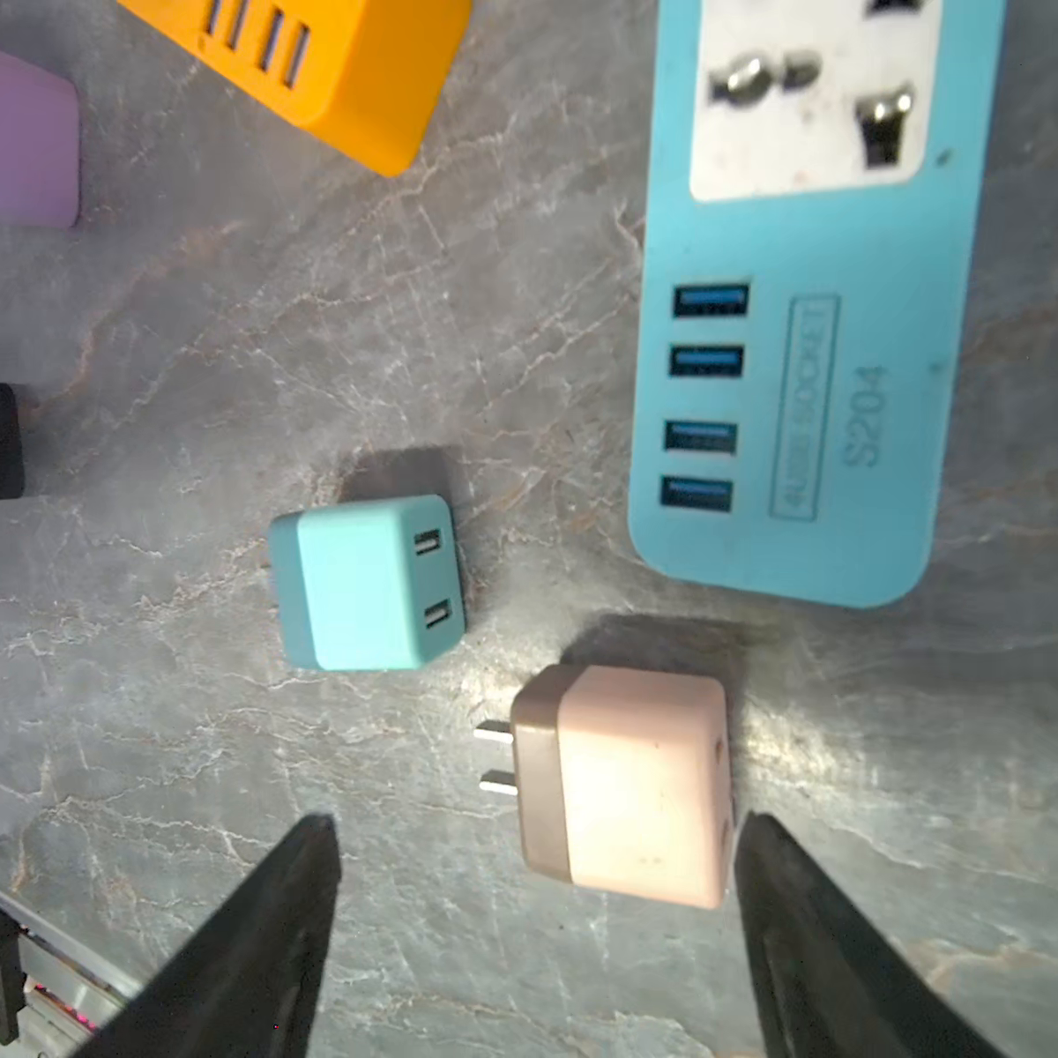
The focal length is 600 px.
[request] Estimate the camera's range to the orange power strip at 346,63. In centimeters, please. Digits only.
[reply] 13.0
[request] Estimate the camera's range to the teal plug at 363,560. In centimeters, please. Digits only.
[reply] 14.9
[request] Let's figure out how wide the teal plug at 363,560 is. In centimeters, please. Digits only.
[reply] 4.9
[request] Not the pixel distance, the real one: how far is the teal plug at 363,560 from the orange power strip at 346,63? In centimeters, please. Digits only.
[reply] 10.5
